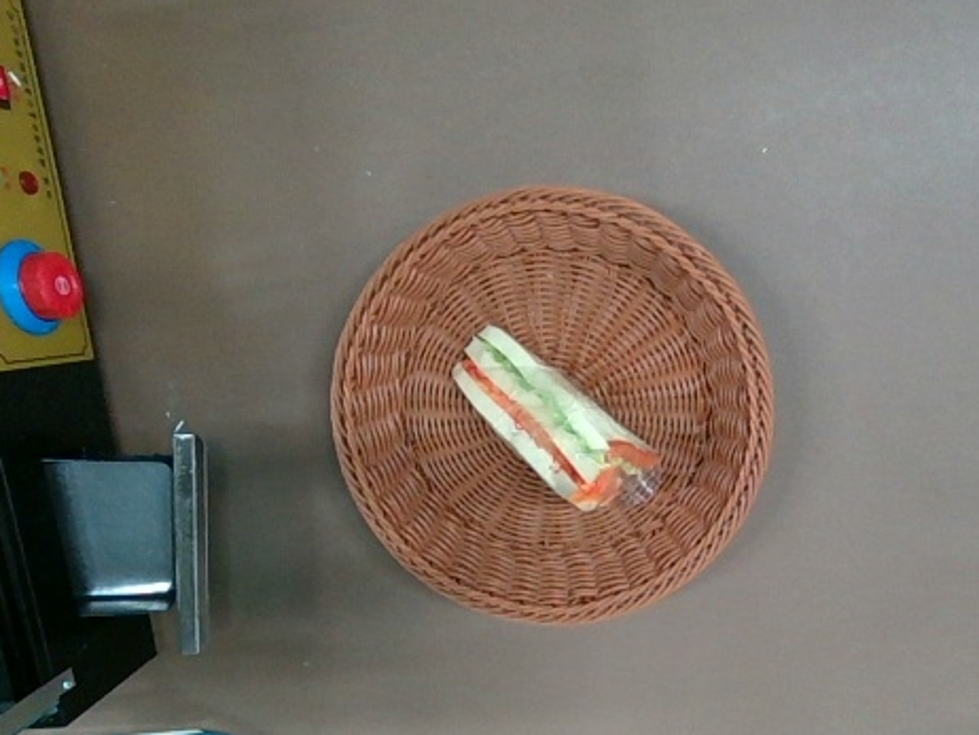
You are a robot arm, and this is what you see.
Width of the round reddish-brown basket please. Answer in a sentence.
It measures about 29.2 cm.

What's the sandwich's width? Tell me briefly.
Somewhere near 5.3 cm.

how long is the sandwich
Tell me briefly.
16.3 cm.

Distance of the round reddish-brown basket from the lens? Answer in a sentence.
The depth is 59.0 cm.

